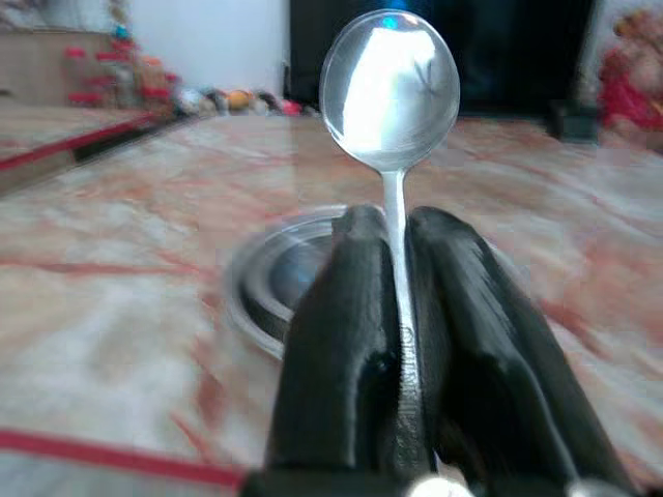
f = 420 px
The depth of the metal spoon located at (391, 87) is 0.124 meters.
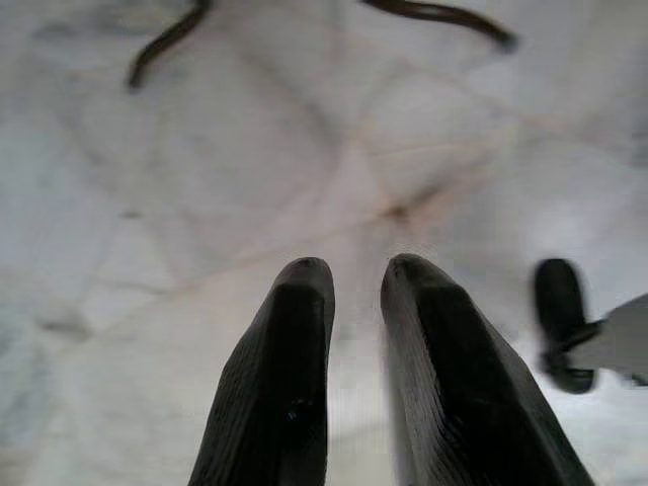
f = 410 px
The depth of pixel (600, 372) is 0.589 meters.
